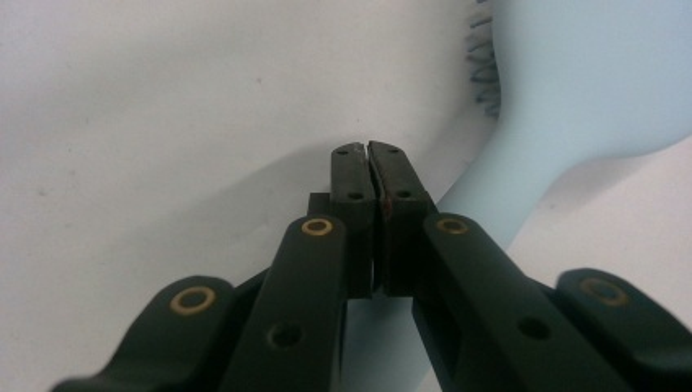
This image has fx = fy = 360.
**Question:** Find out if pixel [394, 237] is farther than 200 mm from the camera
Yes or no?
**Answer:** no

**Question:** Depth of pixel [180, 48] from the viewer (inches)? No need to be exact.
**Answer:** 4 in

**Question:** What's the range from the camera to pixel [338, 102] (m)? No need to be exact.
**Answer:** 0.11 m

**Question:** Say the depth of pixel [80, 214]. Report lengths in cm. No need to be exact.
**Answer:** 10 cm

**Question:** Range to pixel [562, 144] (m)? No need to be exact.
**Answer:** 0.09 m

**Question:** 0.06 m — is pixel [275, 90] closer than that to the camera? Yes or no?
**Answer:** no

